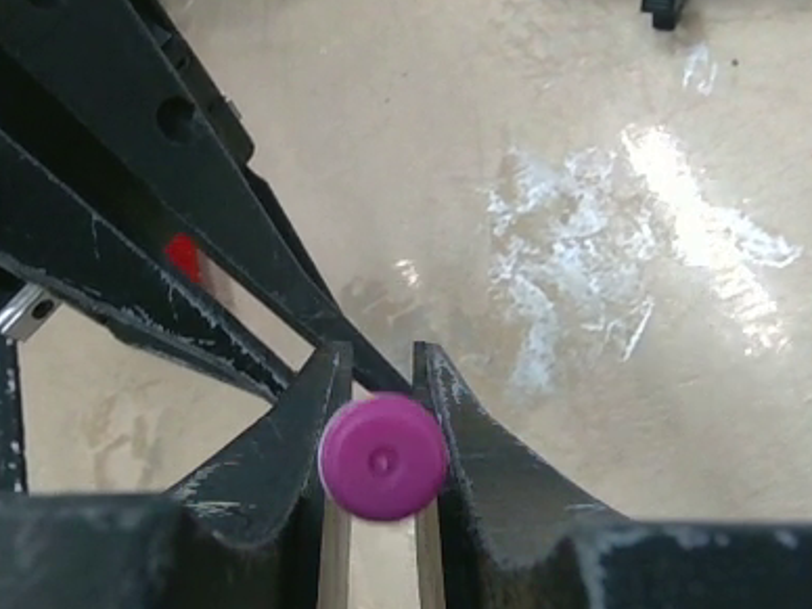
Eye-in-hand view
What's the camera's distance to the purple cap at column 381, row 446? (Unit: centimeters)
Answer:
8.4
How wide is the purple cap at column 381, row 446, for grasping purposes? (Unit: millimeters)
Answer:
13
